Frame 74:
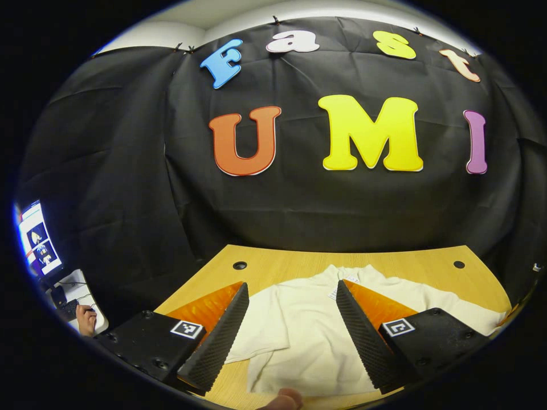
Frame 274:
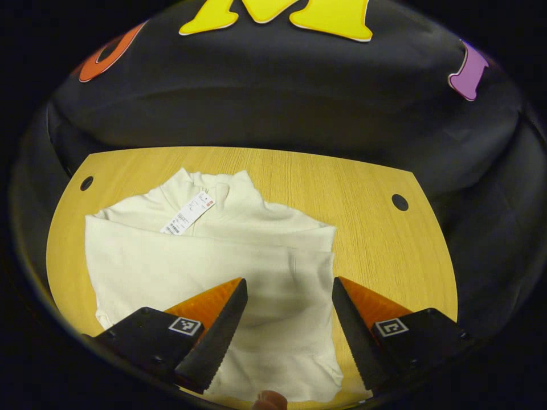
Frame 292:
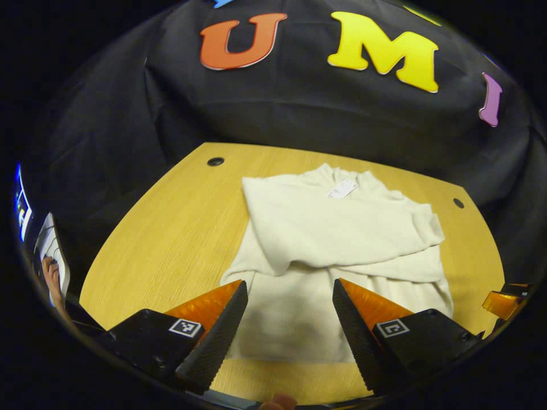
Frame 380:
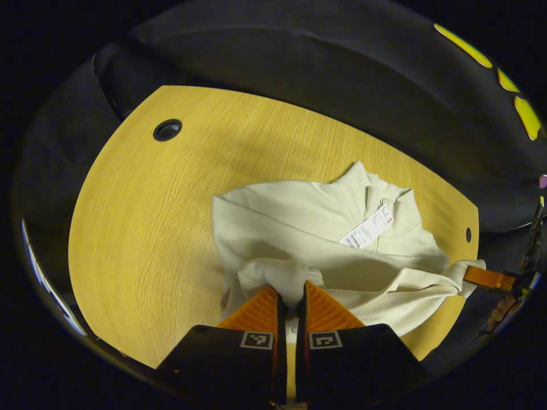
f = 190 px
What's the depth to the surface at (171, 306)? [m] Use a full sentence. From the lens, the surface at (171, 306) is about 0.224 metres away.
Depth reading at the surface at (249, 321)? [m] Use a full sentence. The surface at (249, 321) appears at a camera distance of 0.081 metres.
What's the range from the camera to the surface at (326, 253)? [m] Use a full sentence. From the viewpoint of this photo, the surface at (326, 253) is 0.230 metres away.
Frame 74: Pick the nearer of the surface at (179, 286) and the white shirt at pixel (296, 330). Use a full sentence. From the camera's viewpoint, the closer of the surface at (179, 286) and the white shirt at pixel (296, 330) is the white shirt at pixel (296, 330).
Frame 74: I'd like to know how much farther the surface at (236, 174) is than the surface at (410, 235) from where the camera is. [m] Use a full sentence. Relative to the camera, the surface at (236, 174) is deeper than the surface at (410, 235) by 0.180 metres.
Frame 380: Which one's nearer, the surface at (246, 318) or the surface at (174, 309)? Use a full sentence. Checking the surface at (246, 318) against the surface at (174, 309), the one with less depth is the surface at (246, 318).
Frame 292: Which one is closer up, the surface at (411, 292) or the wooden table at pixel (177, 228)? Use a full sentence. The surface at (411, 292) and the wooden table at pixel (177, 228) differ in depth, and the closer of them is the surface at (411, 292).
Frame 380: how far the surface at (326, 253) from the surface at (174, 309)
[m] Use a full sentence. The surface at (174, 309) lies at a distance from the surface at (326, 253) of about 0.273 metres.
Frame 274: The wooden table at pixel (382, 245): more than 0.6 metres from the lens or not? No
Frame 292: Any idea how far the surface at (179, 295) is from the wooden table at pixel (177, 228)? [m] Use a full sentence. A string stretched from the surface at (179, 295) to the wooden table at pixel (177, 228) would measure 0.151 metres.
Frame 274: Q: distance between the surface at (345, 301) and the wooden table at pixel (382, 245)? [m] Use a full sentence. The Euclidean distance from the surface at (345, 301) to the wooden table at pixel (382, 245) measures 0.259 metres.
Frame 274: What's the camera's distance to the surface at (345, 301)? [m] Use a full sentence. The surface at (345, 301) lies at roughly 0.106 metres from the camera.
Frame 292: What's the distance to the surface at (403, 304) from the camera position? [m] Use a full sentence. From the lens, the surface at (403, 304) is about 0.184 metres away.
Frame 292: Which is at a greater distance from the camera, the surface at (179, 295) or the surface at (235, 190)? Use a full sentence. Depth comparison of the surface at (179, 295) and the surface at (235, 190): the farther is the surface at (235, 190).
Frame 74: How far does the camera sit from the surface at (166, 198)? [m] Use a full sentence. The picture puts the surface at (166, 198) at a depth of 0.772 metres.
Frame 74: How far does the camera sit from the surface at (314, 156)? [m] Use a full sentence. The camera is separated from the surface at (314, 156) by 0.572 metres.
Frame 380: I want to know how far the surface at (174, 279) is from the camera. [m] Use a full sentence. Measured from the camera, the surface at (174, 279) is 0.230 metres away.
